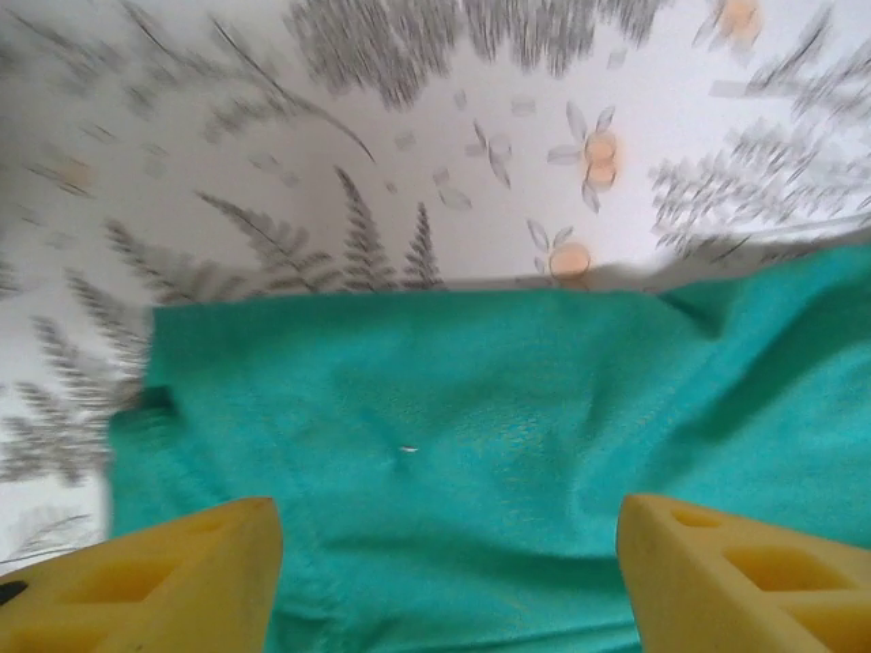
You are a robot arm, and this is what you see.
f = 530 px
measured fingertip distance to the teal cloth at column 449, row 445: 2.5 inches
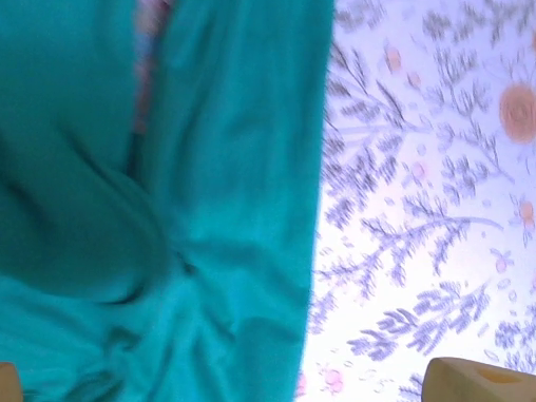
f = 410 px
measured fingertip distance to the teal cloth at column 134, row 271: 3.9 inches
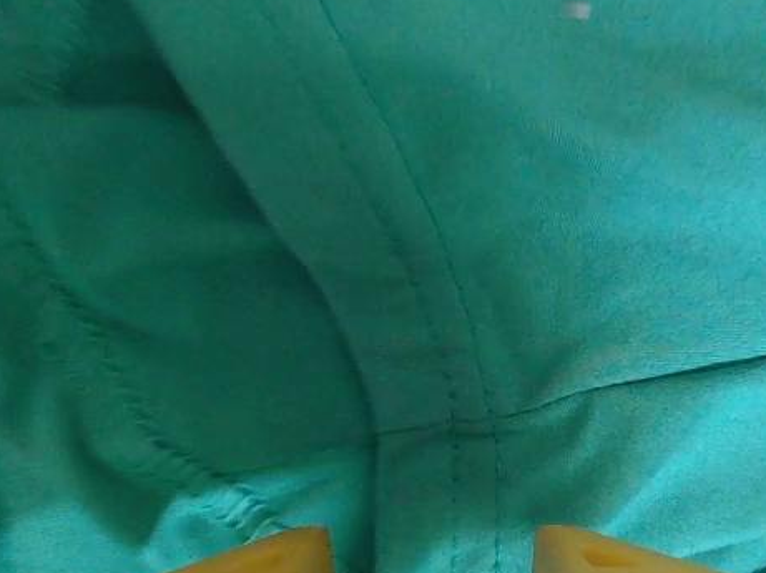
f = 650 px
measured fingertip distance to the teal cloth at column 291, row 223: 2.1 inches
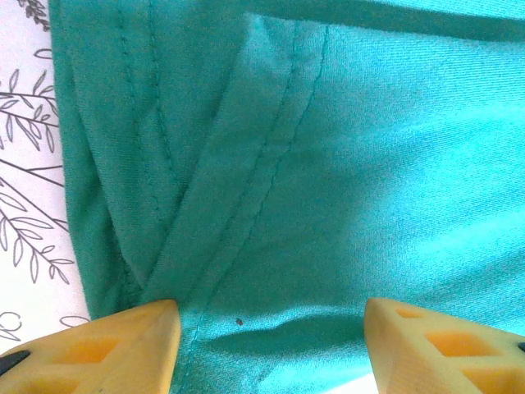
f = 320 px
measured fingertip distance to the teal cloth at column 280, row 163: 1.7 inches
